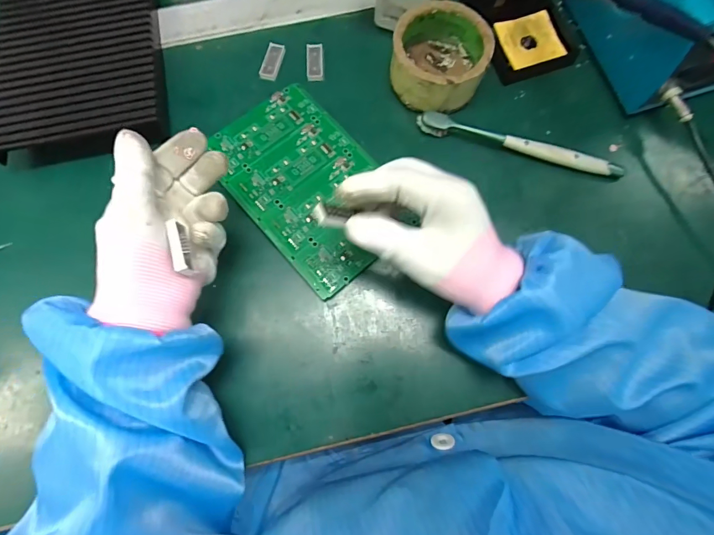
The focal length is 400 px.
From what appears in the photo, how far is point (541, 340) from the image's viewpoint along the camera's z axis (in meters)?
0.249

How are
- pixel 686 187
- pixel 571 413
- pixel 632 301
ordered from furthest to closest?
pixel 686 187 → pixel 571 413 → pixel 632 301

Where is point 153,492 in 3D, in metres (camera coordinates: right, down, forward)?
(-0.122, 0.135, 0.237)

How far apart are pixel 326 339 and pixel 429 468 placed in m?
0.122

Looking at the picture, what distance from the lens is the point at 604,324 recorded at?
0.820 ft

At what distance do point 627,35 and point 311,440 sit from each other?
43.9 centimetres

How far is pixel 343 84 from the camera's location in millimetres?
382

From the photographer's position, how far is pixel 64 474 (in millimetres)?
224

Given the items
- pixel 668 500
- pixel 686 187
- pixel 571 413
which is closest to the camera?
pixel 668 500

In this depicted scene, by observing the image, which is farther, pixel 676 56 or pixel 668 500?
pixel 676 56

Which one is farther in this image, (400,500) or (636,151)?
(636,151)

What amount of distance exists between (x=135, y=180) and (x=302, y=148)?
156 mm

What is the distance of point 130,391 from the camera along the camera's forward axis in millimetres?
228

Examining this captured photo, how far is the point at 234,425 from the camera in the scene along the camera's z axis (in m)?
0.311

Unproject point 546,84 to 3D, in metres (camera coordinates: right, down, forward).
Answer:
(0.183, -0.178, 0.384)

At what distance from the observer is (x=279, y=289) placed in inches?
13.23

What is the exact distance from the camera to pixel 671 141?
1.184 ft

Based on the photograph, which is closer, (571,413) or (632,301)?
(632,301)

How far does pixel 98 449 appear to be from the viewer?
0.217 metres

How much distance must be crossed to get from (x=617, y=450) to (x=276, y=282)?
0.276 meters

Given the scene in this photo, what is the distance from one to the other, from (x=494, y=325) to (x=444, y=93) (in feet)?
0.696

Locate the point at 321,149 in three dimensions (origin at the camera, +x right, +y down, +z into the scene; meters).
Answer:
(-0.033, -0.108, 0.363)

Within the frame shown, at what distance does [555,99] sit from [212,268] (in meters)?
0.352
